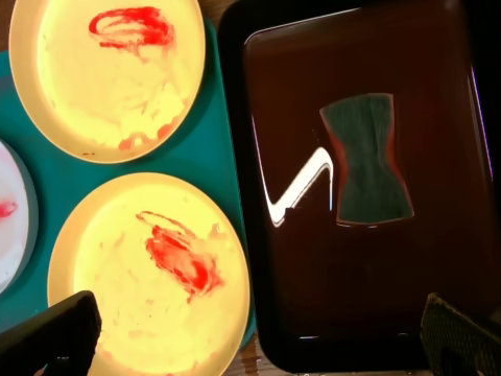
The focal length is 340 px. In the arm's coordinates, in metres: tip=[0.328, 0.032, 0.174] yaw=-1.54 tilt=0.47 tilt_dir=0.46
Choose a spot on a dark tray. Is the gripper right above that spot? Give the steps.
Dark tray: pixel (283, 282)
Going straight down, the gripper lands at: (306, 229)
Error right in the picture ≈ -0.018 m
Error up in the picture ≈ -0.043 m
Picture right, in the arm's axes = (cos(yaw), sin(yaw)) = (cos(-1.54), sin(-1.54)) = (0.031, -1.000)
Picture up, in the arm's axes = (-sin(yaw), cos(yaw)) = (1.000, 0.031)
Move = error right · picture right + error up · picture up = -0.018 · (0.031, -1.000) + (-0.043) · (1.000, 0.031) = (-0.044, 0.017) m
Goal = tip + move = (0.328, 0.032) + (-0.044, 0.017) = (0.284, 0.049) m
Distance to move = √((-0.044)² + 0.017²) = 0.047 m
Lined up (within 0.02 m)? 0.047 ≥ 0.02, so no
